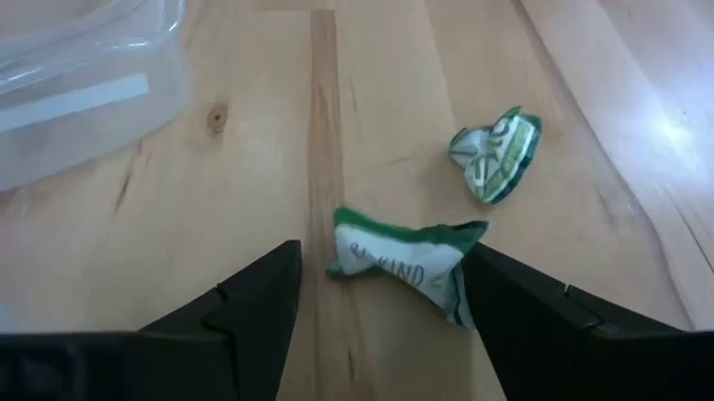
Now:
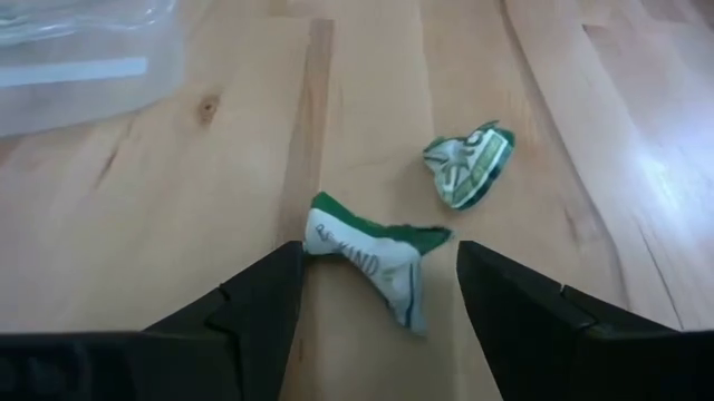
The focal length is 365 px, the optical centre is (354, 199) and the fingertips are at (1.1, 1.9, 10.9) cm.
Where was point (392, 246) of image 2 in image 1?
[433, 251]
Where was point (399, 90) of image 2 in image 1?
[414, 82]
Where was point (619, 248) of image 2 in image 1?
[657, 226]
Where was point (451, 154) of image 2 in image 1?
[478, 146]
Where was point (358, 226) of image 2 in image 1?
[391, 235]
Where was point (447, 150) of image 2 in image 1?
[474, 143]
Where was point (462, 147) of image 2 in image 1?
[489, 138]
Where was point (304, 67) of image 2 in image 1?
[310, 65]
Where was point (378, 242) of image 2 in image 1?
[416, 248]
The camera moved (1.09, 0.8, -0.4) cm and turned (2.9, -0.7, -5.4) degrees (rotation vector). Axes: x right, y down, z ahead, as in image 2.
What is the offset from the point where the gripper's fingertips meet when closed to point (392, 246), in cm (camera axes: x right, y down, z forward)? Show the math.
Match in image 1: (433, 251)
Lens distortion: small
With the camera's turn undone = (433, 251) rotated by (-2.9, 0.7, 5.4) degrees = (432, 278)
Shift in x = 432 - 392 = 40 px
Pixels from centre = 432 - 354 = 78 px
Depth = (focal length * move right - pixels from centre * move ahead) / shift = (365 * 1.09 - 78 * (-0.4)) / 40 = (397.85 - (-31.2)) / 40 = 429.05 / 40 = 10.7 cm
Right of the camera = (x - centre x) * depth / focal length = (392 - 354) * 10.7 / 365 = 1.1 cm
Down from the camera = (y - centre y) * depth / focal length = (246 - 199) * 10.7 / 365 = 1.4 cm
From the fingertips = (right, down, depth) - fingertips = (1.1, 1.4, 10.7) - (1.1, 1.9, 10.9) = (0.0, -0.5, -0.2) cm
Is that point where the fingertips would close? yes
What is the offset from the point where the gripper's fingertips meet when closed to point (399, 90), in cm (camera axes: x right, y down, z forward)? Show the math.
Match in image 1: (414, 82)
Lens distortion: small
With the camera's turn undone = (414, 82) rotated by (-2.9, 0.7, 5.4) degrees = (427, 108)
Shift in x = 427 - 399 = 28 px
Pixels from centre = 427 - 354 = 73 px
Depth = (focal length * move right - pixels from centre * move ahead) / shift = (365 * 1.09 - 73 * (-0.4)) / 28 = (397.85 - (-29.2)) / 28 = 427.05 / 28 = 15.3 cm
Right of the camera = (x - centre x) * depth / focal length = (399 - 354) * 15.3 / 365 = 1.9 cm
Down from the camera = (y - centre y) * depth / focal length = (90 - 199) * 15.3 / 365 = -4.6 cm
From the fingertips = (right, down, depth) - fingertips = (1.9, -4.6, 15.3) - (1.1, 1.9, 10.9) = (0.8, -6.5, 4.4) cm
Is that point where the fingertips would close? no
